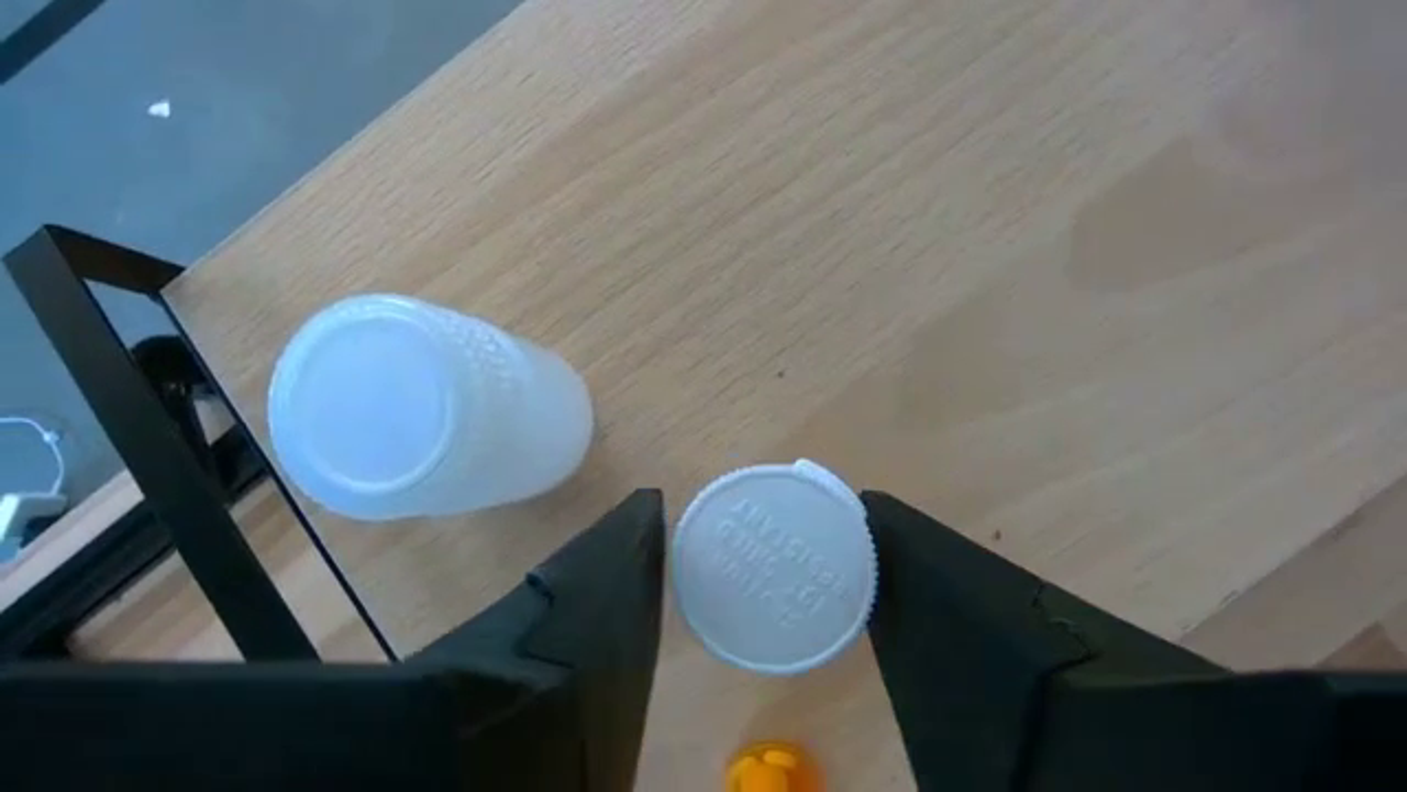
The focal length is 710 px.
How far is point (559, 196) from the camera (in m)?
0.160
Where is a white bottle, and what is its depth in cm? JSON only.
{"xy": [418, 412], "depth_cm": 9.7}
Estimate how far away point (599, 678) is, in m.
0.065
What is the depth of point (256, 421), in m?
0.164
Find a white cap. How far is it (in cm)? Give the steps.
Location: (768, 566)
Edges: (774, 465), (774, 674)
Apparent span = 674 - 465 = 209 px
True span: about 2.7 cm
Depth = focal length * true span / apparent span = 710 * 2.7 / 209 = 9.2 cm
